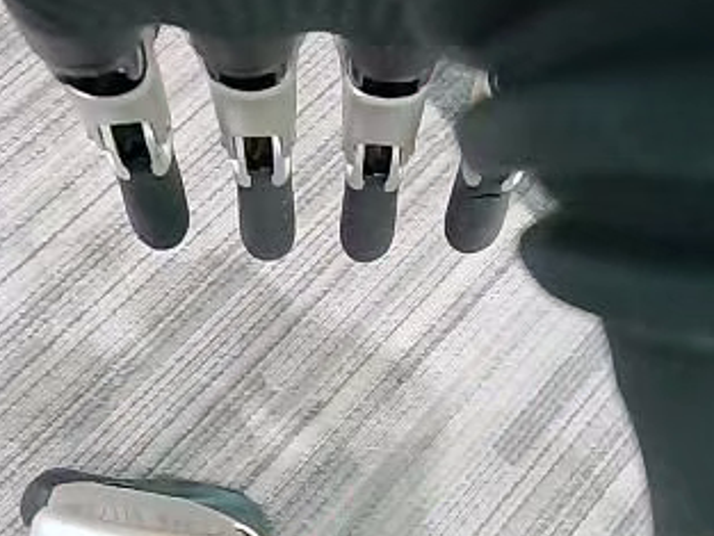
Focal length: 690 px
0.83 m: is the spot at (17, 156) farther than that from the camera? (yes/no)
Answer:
no
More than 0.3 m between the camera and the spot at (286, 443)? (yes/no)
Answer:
yes
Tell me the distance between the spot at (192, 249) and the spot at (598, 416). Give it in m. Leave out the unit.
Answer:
0.380
